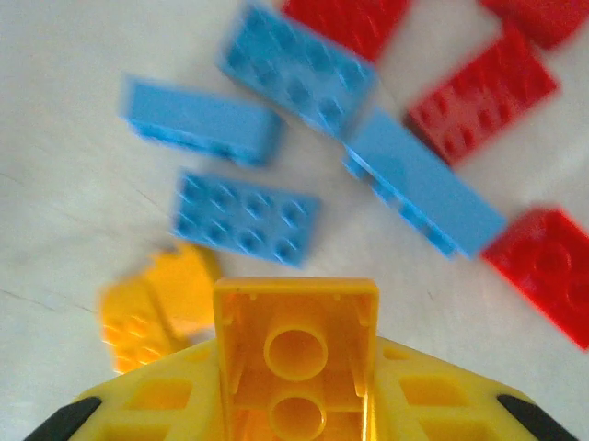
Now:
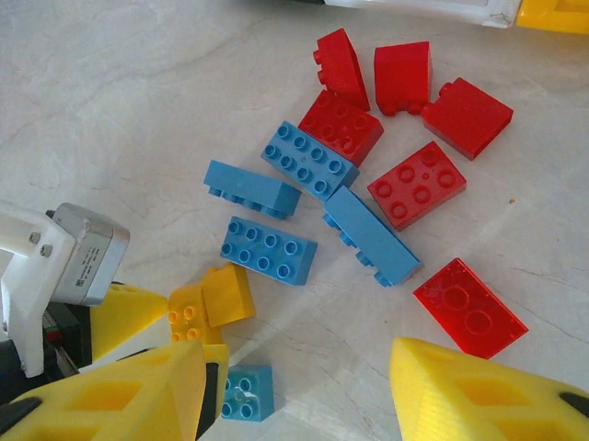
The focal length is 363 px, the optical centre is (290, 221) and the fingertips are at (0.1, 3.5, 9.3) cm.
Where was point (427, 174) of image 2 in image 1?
[502, 82]
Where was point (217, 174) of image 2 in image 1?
[147, 103]
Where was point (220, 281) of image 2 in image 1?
[179, 274]
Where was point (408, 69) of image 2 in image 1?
out of view
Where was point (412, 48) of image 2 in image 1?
out of view
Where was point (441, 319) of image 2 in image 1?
[528, 292]
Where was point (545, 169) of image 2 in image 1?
out of view
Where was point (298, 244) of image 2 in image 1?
[304, 208]
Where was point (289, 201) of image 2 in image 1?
[272, 138]
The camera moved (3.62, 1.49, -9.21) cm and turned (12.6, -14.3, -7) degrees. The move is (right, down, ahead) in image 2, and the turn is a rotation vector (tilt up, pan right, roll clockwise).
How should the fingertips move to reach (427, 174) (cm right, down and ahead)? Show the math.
Match in image 1: (502, 82)
Lens distortion: small
With the camera's turn undone = (502, 82) rotated by (-12.6, 14.3, 7) degrees = (644, 185)
Parallax in x = 644 − 427 = 217 px
Pixels from centre = 644 − 290 = 354 px
Depth = (focal length × move right − pixels from centre × move ahead) / parallax = (363 × 3.62 − 354 × (-9.21)) / 217 = (1314.06 − (-3260.34)) / 217 = 4574.4 / 217 = 21.1 cm
Right of the camera = (x − centre x) × depth / focal length = (427 − 290) × 21.1 / 363 = 8.0 cm
Down from the camera = (y − centre y) × depth / focal length = (174 − 221) × 21.1 / 363 = -2.7 cm
From the fingertips = (right, down, depth) − fingertips = (8.0, -2.7, 21.1) − (0.1, 3.5, 9.3) = (7.9, -6.2, 11.8) cm
Between the fingers? no
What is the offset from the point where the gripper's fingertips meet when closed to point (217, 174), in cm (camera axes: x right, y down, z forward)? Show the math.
Match in image 1: (147, 103)
Lens distortion: small
With the camera's turn undone = (147, 103) rotated by (-12.6, 14.3, 7) degrees = (257, 182)
Parallax in x = 257 − 217 = 40 px
Pixels from centre = 257 − 290 = -33 px
Depth = (focal length × move right − pixels from centre × move ahead) / parallax = (363 × 3.62 − (-33) × (-9.21)) / 40 = (1314.06 − 303.93) / 40 = 1010.13 / 40 = 25.3 cm
Right of the camera = (x − centre x) × depth / focal length = (217 − 290) × 25.3 / 363 = -5.1 cm
Down from the camera = (y − centre y) × depth / focal length = (174 − 221) × 25.3 / 363 = -3.3 cm
From the fingertips = (right, down, depth) − fingertips = (-5.1, -3.3, 25.3) − (0.1, 3.5, 9.3) = (-5.2, -6.8, 16.0) cm
Between the fingers? no
